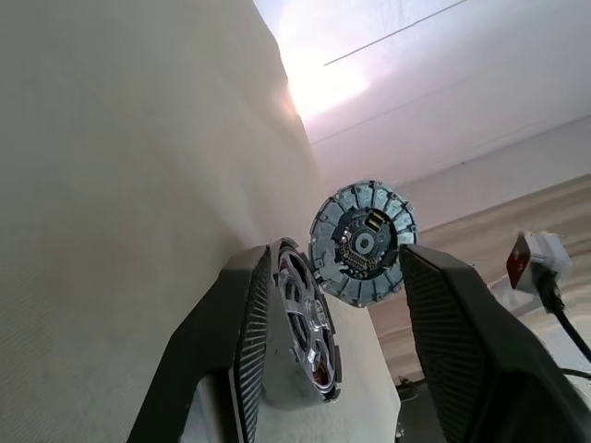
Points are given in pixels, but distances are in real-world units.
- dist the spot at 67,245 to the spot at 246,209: 165mm.
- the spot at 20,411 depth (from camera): 89mm.
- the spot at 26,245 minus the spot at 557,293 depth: -175mm.
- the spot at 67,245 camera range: 116mm.
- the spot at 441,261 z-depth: 82mm.
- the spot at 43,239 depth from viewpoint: 109mm.
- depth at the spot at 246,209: 276mm.
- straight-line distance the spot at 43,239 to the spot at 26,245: 6mm.
